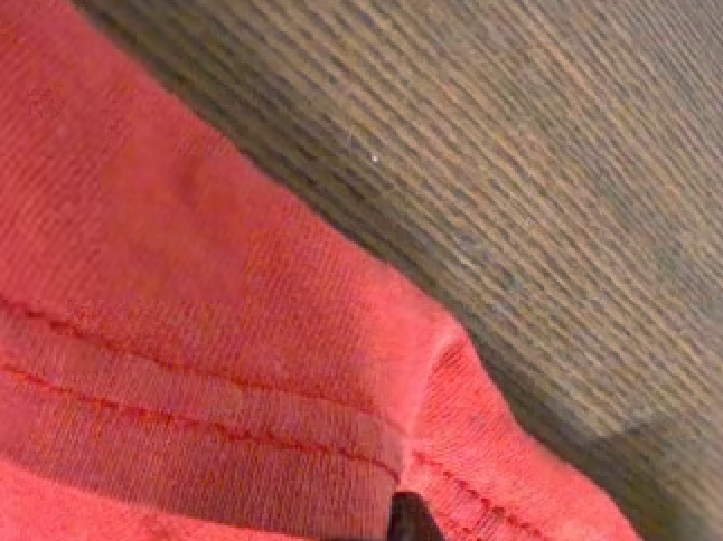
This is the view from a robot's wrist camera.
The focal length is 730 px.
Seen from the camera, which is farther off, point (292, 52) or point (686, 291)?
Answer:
Point (686, 291).
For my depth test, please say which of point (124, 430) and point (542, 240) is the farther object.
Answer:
Point (542, 240).
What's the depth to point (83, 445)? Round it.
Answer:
0.10m.
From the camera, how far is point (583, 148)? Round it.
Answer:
0.14m.
